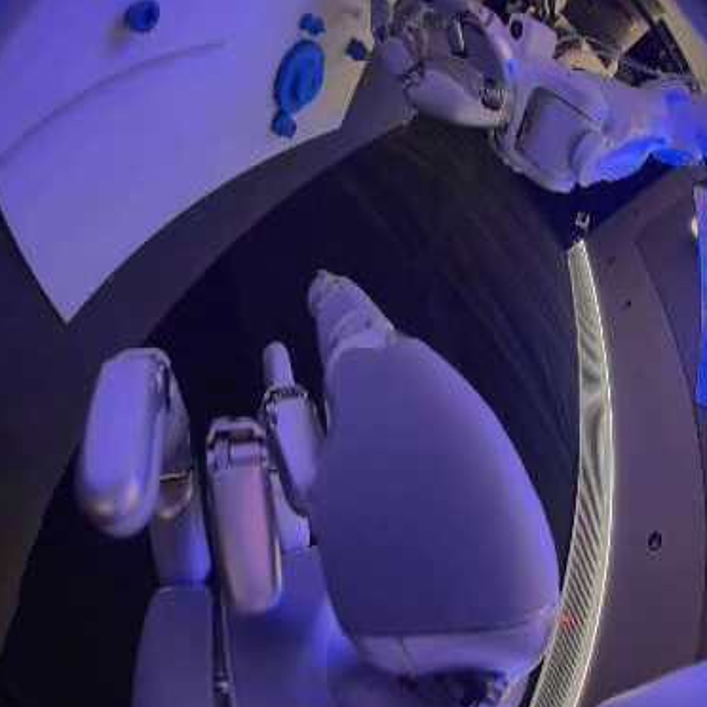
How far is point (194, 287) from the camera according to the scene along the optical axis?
0.913ft

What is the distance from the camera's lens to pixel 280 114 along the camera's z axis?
20.8 cm

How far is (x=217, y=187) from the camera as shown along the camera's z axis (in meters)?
0.215

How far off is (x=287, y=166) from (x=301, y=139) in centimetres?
4.0

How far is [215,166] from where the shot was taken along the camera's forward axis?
188 mm

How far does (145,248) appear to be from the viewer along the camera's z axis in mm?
169

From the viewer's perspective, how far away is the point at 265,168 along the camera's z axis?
27.1cm

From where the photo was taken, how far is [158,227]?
0.540 feet

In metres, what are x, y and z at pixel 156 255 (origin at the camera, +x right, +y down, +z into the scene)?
(-0.177, -0.077, 0.188)

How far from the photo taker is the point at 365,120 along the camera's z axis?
16.51 inches

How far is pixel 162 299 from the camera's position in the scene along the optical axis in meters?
0.227

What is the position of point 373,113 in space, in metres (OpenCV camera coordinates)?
(0.039, -0.373, 0.419)

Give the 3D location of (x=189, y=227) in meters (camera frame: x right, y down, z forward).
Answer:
(-0.158, -0.103, 0.211)
